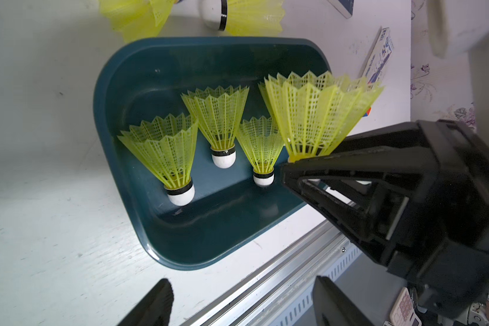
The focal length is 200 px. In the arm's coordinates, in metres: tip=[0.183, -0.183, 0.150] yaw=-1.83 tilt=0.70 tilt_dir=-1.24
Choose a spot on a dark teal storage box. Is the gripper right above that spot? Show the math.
Dark teal storage box: at (187, 236)
Spot straight below the gripper: (171, 215)
Offset right in the picture: about 0.008 m
Offset up in the picture: about -0.016 m
Picture right, in the arm's axes = (cos(yaw), sin(yaw)) = (cos(-1.83), sin(-1.83)) = (-0.256, -0.967)
Picture up, in the arm's axes = (-sin(yaw), cos(yaw)) = (0.967, -0.256)
Move = offset right * picture right + offset up * picture up = 0.008 * (-0.256, -0.967) + (-0.016) * (0.967, -0.256) = (-0.018, -0.004) m
Goal = tip + move = (0.183, -0.183) + (-0.018, -0.004) = (0.165, -0.187) m
Distance to move = sqrt((-0.018)^2 + (-0.004)^2) = 0.018 m
Lined up (within 0.02 m)? 0.018 < 0.02, so yes
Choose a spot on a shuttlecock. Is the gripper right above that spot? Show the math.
Shuttlecock: at (161, 142)
Spot straight below the gripper: (171, 215)
Offset right in the picture: about -0.018 m
Offset up in the picture: about 0.068 m
Picture right, in the arm's axes = (cos(yaw), sin(yaw)) = (cos(-1.83), sin(-1.83)) = (-0.256, -0.967)
Picture up, in the arm's axes = (-sin(yaw), cos(yaw)) = (0.967, -0.256)
Move = offset right * picture right + offset up * picture up = -0.018 * (-0.256, -0.967) + 0.068 * (0.967, -0.256) = (0.070, 0.000) m
Goal = tip + move = (0.183, -0.183) + (0.070, 0.000) = (0.253, -0.183) m
Distance to move = sqrt(0.070^2 + 0.000^2) = 0.070 m
Lined up (within 0.02 m)? 0.070 >= 0.02, so no
